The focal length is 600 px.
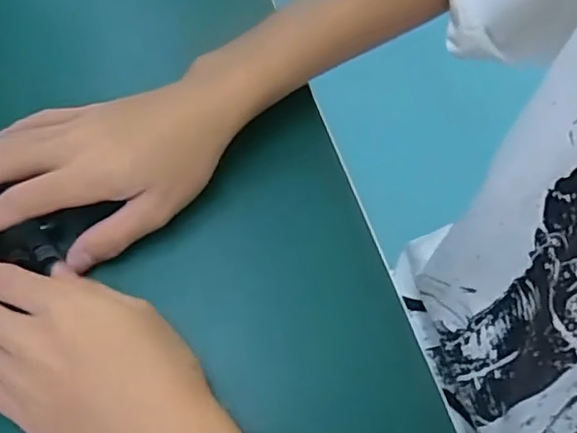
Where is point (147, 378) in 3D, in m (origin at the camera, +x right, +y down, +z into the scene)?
(-0.060, 0.068, 0.248)

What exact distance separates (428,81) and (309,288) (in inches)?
11.79

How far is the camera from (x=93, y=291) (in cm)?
27.0

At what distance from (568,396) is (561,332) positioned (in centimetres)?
4.1

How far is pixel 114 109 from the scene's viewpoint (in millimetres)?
320

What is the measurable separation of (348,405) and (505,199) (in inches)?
5.25

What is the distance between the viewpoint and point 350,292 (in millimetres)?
340

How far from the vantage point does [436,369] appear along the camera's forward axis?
43.6 cm

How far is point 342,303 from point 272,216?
0.062 metres

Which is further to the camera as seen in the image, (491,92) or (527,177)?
(491,92)

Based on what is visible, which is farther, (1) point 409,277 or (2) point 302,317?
(1) point 409,277

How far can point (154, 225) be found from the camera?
12.18 inches

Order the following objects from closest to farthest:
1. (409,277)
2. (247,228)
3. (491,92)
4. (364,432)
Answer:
(364,432) → (247,228) → (409,277) → (491,92)

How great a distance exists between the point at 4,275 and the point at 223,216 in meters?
0.118

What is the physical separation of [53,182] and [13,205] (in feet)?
0.076

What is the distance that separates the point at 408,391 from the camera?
320mm

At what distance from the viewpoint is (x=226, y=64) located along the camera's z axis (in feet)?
1.058

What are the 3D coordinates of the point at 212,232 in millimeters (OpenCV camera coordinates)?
(-43, 9, 329)

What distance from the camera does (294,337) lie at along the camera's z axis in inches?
12.71

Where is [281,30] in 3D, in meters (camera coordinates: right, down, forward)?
(-0.005, -0.102, 0.326)

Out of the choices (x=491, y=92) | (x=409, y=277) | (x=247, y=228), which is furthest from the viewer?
(x=491, y=92)

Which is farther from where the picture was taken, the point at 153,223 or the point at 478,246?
the point at 478,246

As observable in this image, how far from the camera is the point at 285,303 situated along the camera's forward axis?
12.98 inches
